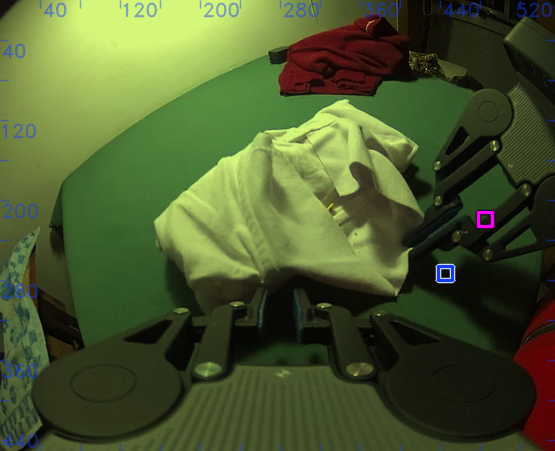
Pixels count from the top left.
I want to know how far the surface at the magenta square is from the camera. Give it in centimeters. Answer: 13.5
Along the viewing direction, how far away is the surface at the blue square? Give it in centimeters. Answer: 19.2
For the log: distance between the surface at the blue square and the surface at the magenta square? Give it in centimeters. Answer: 7.3
